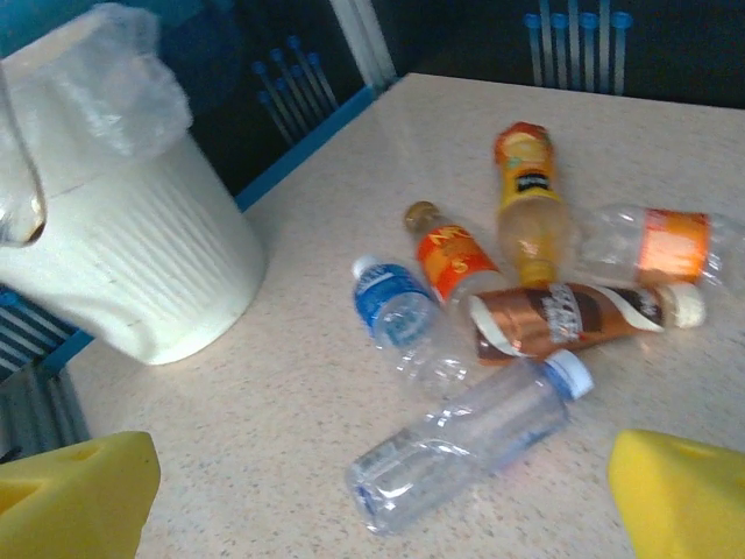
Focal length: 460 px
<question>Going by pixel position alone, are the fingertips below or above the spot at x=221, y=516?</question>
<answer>Above.</answer>
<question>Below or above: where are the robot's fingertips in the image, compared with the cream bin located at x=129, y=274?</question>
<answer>Below.</answer>
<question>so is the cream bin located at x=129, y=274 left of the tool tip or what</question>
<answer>Yep.</answer>
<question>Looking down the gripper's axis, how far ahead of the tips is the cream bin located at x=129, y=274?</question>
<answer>12.7 inches.</answer>
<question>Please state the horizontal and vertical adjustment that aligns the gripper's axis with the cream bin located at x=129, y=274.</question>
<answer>9.3 inches left, then 4.3 inches down.</answer>
